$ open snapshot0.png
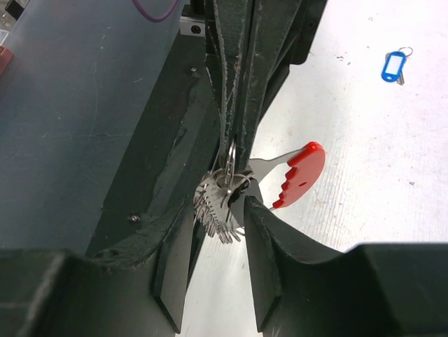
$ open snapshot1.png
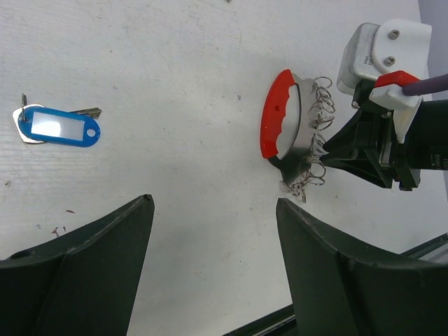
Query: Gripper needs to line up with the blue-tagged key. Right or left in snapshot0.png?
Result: Right
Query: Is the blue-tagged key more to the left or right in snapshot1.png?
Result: Left
